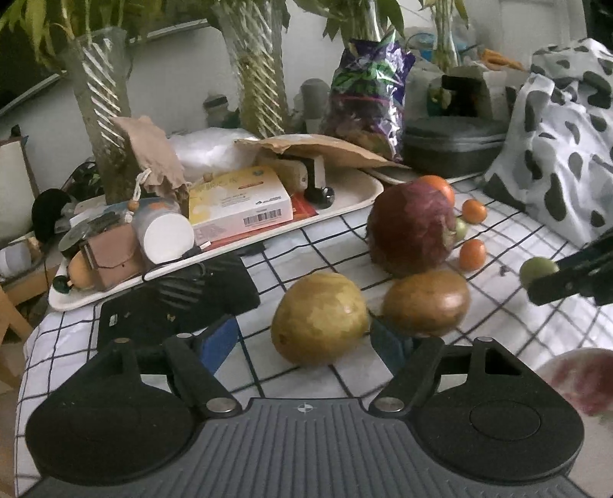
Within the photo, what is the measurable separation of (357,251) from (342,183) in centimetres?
14.1

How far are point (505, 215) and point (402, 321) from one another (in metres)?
0.244

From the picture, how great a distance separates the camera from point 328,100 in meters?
0.388

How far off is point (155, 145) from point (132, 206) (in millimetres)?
88

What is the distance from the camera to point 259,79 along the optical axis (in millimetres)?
345

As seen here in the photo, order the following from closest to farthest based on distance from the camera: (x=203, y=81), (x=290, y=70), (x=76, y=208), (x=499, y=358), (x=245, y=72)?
(x=499, y=358), (x=245, y=72), (x=76, y=208), (x=203, y=81), (x=290, y=70)

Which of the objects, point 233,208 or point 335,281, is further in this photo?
point 233,208

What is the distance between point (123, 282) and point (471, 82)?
0.634 m

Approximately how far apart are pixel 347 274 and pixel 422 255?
0.227 ft

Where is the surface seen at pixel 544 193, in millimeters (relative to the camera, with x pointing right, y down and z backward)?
(302, -77, -256)

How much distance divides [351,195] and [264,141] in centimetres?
12.8

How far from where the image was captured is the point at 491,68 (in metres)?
0.508

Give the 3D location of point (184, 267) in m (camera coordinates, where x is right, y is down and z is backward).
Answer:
(-0.111, 0.012, -0.249)

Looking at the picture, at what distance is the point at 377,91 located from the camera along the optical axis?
0.333 metres

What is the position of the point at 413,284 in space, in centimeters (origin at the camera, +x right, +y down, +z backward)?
(7.0, 1.9, -17.2)

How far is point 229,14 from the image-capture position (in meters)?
0.275

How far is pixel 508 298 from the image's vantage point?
18.8 centimetres

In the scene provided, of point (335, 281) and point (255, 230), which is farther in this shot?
point (255, 230)

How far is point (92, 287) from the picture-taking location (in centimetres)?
22.9

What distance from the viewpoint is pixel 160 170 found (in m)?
0.263

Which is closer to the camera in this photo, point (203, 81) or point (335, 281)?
point (335, 281)

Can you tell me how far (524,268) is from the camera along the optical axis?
0.168m

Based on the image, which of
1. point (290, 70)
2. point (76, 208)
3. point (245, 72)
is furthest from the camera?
point (290, 70)
